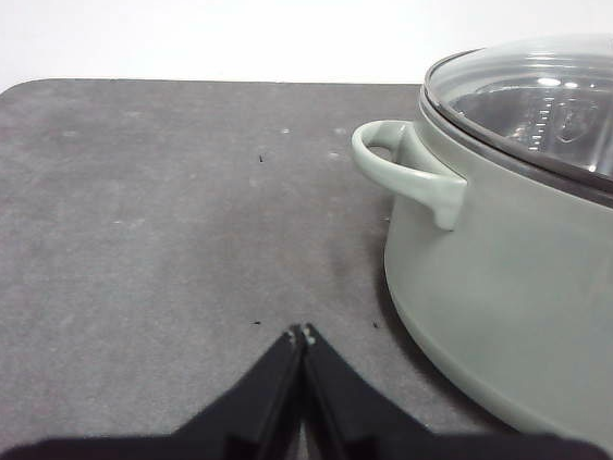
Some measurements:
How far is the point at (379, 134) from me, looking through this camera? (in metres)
0.253 m, roughly.
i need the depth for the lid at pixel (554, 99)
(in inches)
Looks like 12.9 in.
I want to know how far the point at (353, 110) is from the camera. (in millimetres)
642 mm.
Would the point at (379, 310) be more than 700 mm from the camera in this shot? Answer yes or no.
no
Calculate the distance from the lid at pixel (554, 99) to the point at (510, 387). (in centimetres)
It comes to 20.4 cm.
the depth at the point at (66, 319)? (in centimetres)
Its depth is about 29.6 cm.
